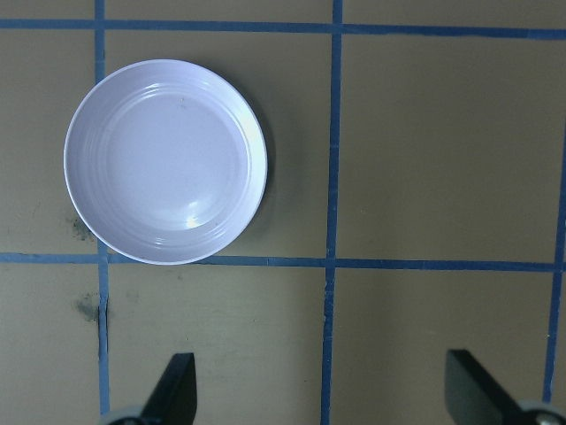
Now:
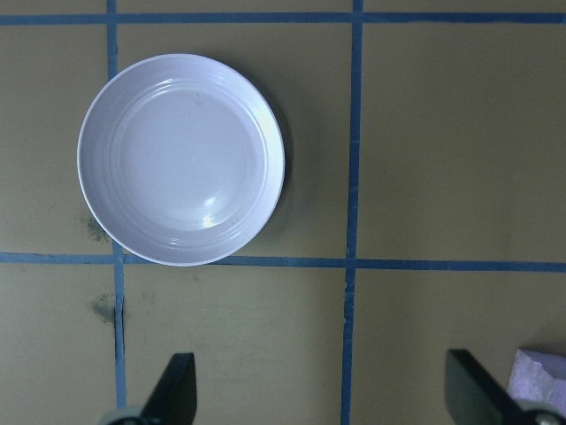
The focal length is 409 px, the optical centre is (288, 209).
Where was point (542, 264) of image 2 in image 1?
[511, 263]
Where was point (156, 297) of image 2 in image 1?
[141, 296]
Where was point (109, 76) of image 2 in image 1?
[96, 80]
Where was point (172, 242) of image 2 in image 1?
[158, 241]
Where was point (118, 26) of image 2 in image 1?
[105, 31]
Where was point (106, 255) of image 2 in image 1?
[91, 254]
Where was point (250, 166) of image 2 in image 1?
[234, 169]
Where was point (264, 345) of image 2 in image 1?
[247, 343]
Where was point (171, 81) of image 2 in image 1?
[157, 85]
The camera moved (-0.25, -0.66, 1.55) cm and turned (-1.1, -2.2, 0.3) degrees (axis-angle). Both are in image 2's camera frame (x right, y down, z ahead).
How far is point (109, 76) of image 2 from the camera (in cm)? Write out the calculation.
In image 1: (96, 80)
Lens distortion: small
Without the rotation = (96, 80) rotated by (1.1, 2.2, -0.3) degrees = (113, 75)
Shift in x = 113 - 109 = 4 px, too small to triangulate
Estimated depth ≈ 40.8 cm
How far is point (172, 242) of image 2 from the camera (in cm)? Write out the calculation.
In image 1: (158, 241)
Lens distortion: small
Without the rotation = (158, 241) rotated by (1.1, 2.2, -0.3) degrees = (175, 233)
Shift in y = 233 - 242 = -9 px, too small to triangulate
Estimated depth ≈ 41.2 cm
